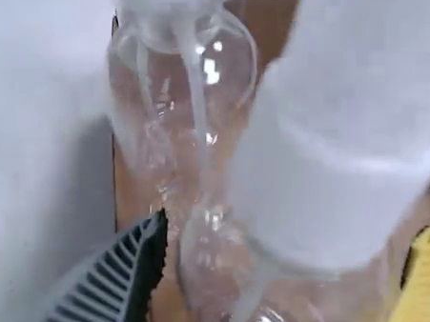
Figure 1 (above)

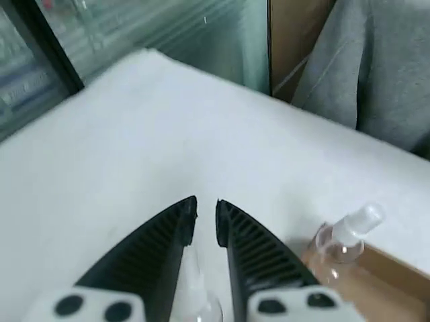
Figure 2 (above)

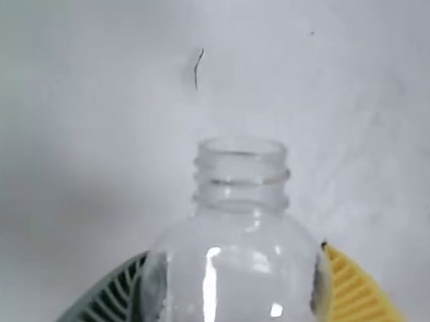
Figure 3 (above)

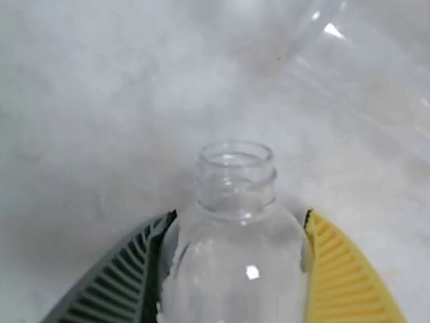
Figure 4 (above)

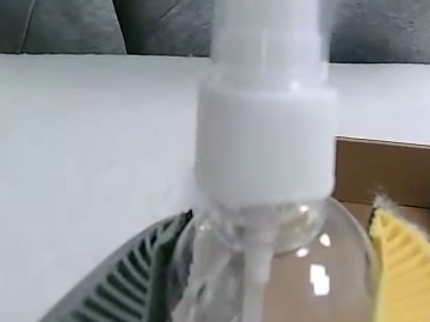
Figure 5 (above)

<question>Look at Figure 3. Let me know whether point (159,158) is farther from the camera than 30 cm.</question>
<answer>no</answer>
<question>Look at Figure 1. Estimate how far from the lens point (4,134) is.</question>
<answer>I'd estimate 21.2 cm.</answer>
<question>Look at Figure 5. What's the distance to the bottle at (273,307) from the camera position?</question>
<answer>Estimated at 12.1 cm.</answer>
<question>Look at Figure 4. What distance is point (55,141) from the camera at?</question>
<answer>It's roughly 13.0 cm from the lens.</answer>
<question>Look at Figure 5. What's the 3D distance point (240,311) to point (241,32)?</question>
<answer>It's about 6.3 cm.</answer>
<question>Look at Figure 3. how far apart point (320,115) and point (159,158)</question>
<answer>About 6.6 cm apart.</answer>
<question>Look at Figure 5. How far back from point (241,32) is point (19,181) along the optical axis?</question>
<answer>Estimated 22.7 cm.</answer>
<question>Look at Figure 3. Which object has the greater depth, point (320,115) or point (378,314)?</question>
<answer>That would be point (320,115).</answer>
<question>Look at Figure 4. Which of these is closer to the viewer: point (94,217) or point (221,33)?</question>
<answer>That's point (221,33).</answer>
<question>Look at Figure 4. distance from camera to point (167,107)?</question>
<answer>Depth: 12.3 cm.</answer>
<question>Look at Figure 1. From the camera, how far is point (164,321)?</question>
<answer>16.2 cm or so.</answer>
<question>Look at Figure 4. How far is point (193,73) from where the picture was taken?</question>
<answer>Close to 12.0 cm.</answer>
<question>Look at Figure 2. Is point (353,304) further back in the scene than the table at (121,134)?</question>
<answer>no</answer>
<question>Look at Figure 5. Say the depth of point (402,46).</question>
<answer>Its depth is about 48.8 cm.</answer>
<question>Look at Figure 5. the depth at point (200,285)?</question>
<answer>I'd say 12.8 cm.</answer>
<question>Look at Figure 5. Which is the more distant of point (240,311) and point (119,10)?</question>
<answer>Point (119,10) is the farther one.</answer>
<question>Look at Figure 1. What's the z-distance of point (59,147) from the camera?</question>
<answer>It's 21.0 cm away.</answer>
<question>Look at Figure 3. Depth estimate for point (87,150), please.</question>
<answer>Somewhere near 18.4 cm.</answer>
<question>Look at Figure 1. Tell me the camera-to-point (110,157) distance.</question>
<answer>I'd say 21.0 cm.</answer>
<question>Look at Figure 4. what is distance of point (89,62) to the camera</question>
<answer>I'd say 12.0 cm.</answer>
